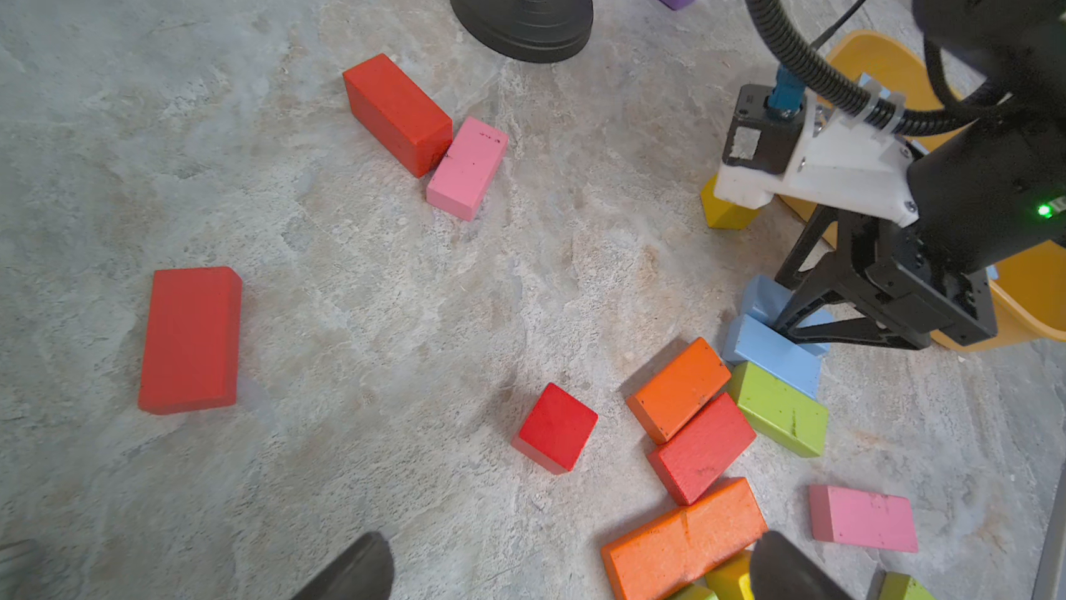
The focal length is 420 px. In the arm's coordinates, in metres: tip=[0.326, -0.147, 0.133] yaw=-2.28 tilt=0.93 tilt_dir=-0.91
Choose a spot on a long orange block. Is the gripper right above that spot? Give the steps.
Long orange block: pixel (686, 548)
Spot straight below the gripper: (513, 528)
Error right in the image ≈ 0.082 m
Error up in the image ≈ -0.010 m
Image right, in the arm's axes = (cos(yaw), sin(yaw)) = (cos(-2.28), sin(-2.28)) = (-0.651, -0.759)
Image up, in the arm's axes = (-sin(yaw), cos(yaw)) = (0.759, -0.651)
Move = error right × image right + error up × image up = 0.082 × (-0.651, -0.759) + (-0.010) × (0.759, -0.651) = (-0.061, -0.056) m
Goal = tip + move = (0.326, -0.147) + (-0.061, -0.056) = (0.265, -0.203) m
Distance to move = √((-0.061)² + (-0.056)²) = 0.083 m
Lined up (within 0.02 m)? 0.083 ≥ 0.02, so no
